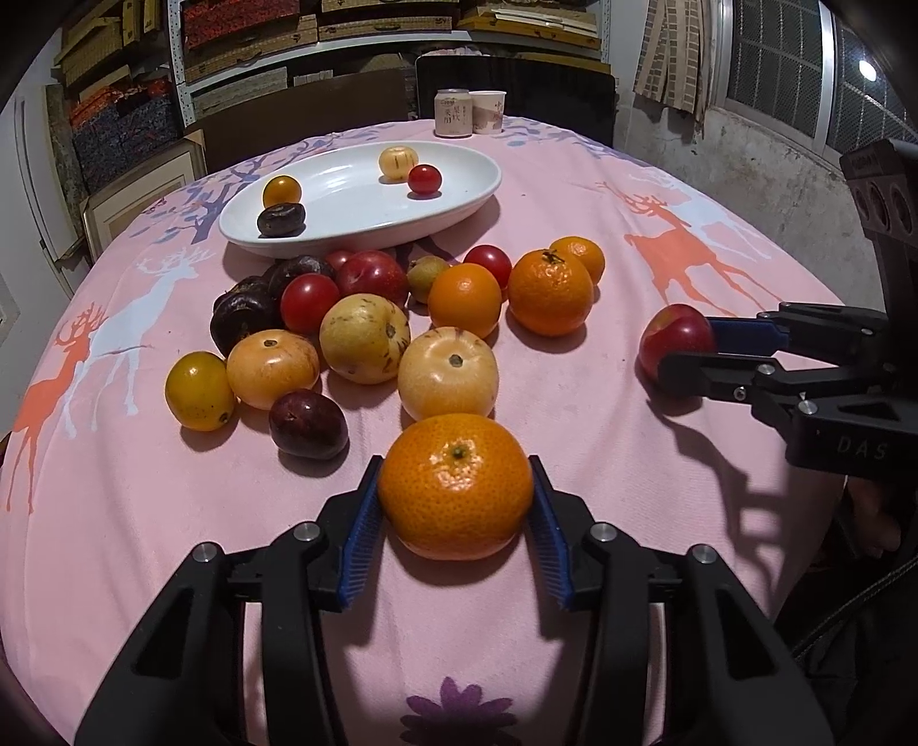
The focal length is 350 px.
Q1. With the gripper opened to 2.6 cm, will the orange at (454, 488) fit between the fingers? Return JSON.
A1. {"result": false}

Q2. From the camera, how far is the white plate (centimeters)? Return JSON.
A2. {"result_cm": 27.9}

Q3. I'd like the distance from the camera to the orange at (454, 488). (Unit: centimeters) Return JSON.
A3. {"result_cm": 8.9}

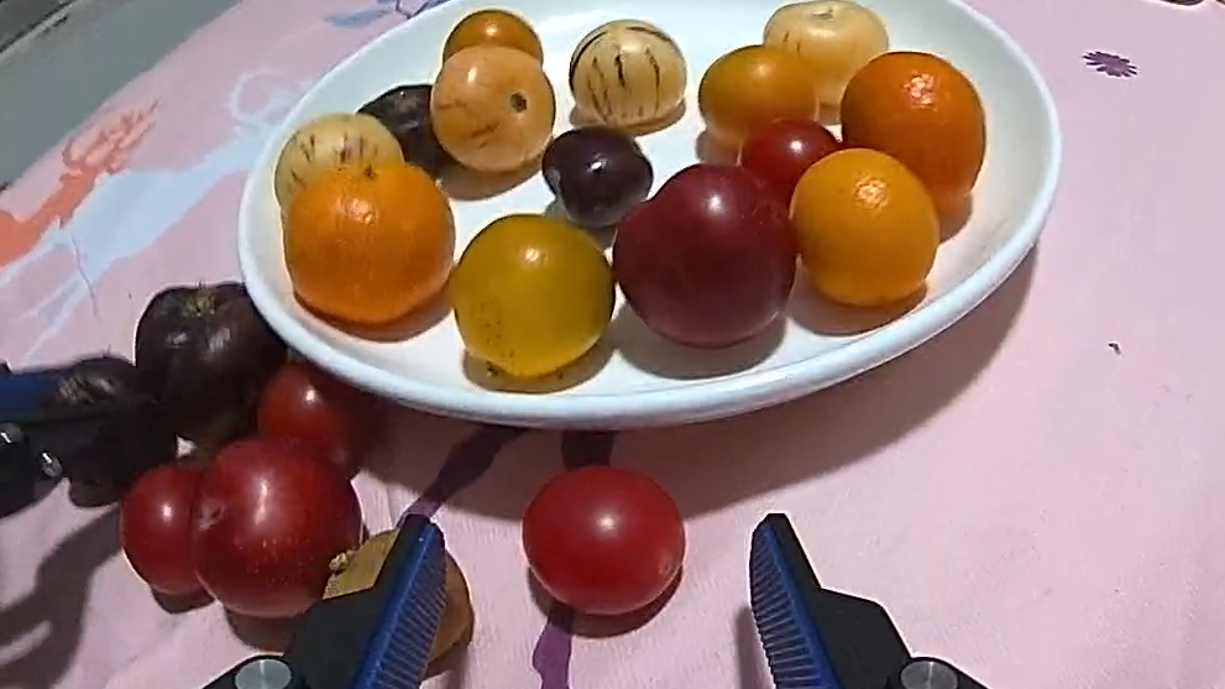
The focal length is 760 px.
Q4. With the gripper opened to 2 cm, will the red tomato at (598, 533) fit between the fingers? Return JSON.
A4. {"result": false}

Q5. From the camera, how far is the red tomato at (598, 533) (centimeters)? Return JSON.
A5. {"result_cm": 13.5}

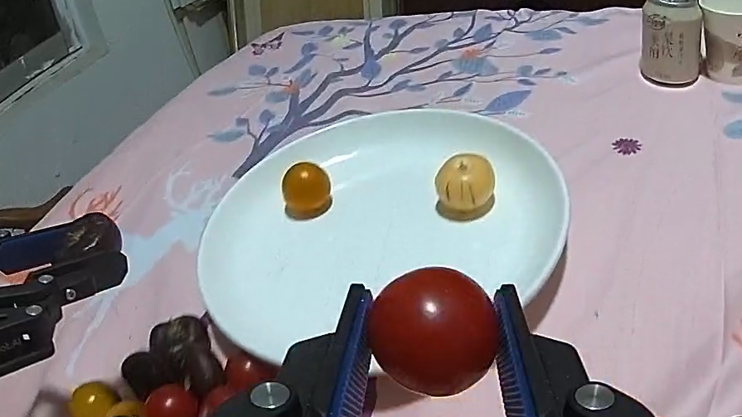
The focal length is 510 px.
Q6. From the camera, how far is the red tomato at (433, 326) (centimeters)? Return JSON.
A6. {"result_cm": 10.3}

